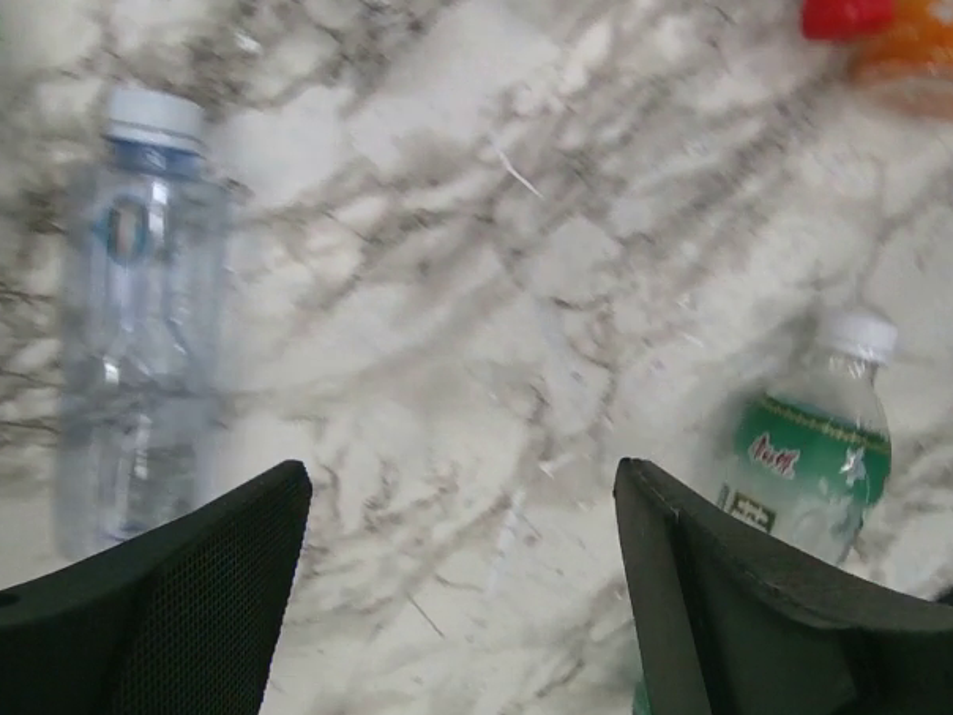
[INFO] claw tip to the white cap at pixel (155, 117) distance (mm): 185
